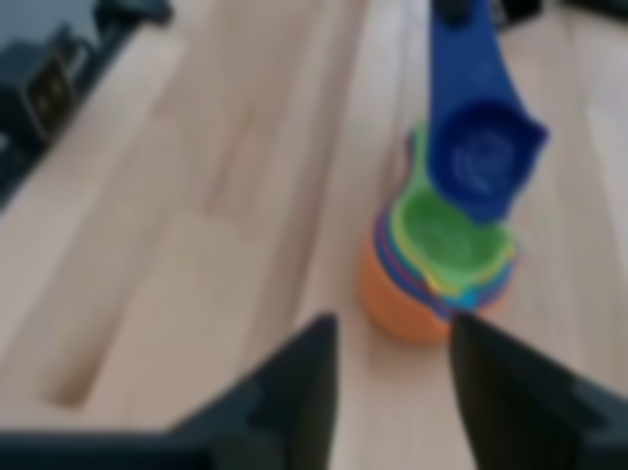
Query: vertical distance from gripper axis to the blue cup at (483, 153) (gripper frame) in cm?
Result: 1.6 centimetres up
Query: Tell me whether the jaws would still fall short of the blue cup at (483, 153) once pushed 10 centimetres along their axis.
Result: yes
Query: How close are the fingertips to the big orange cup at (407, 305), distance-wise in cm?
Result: 15.2 centimetres
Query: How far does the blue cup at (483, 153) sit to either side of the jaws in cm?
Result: 5.5 centimetres to the right
